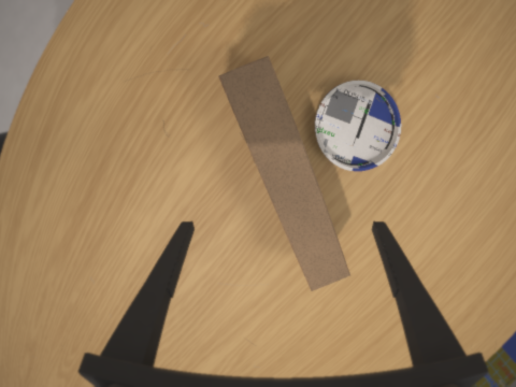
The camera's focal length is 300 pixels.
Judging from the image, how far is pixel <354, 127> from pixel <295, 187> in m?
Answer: Around 0.06 m.
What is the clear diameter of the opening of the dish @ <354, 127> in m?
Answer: Around 0.05 m.
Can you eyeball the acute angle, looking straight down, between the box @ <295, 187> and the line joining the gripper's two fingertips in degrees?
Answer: Around 68 degrees.
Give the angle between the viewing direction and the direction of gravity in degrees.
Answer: Around 18 degrees.
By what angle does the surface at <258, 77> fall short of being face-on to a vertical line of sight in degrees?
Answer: Around 0 degrees.
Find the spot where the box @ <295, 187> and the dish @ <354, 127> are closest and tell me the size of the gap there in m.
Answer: Around 0.01 m.
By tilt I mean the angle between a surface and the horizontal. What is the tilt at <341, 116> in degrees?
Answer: Around 0 degrees.
